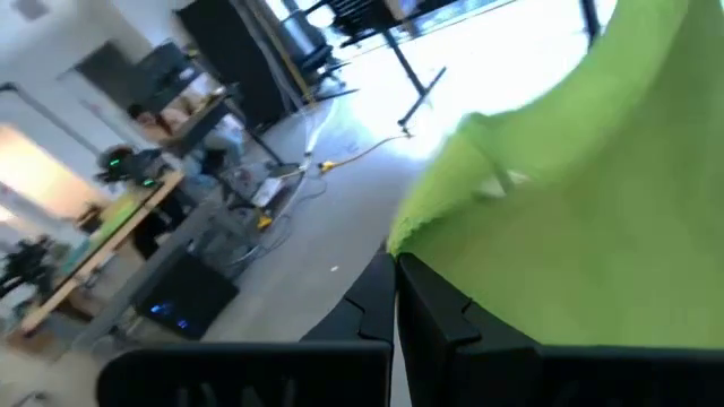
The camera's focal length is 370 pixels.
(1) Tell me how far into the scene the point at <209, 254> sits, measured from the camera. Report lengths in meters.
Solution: 2.901
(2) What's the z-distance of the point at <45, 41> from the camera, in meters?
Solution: 2.709
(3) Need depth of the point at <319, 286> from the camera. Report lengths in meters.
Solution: 2.188
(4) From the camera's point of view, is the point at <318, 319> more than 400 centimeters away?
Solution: no
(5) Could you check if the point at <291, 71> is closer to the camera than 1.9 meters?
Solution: no
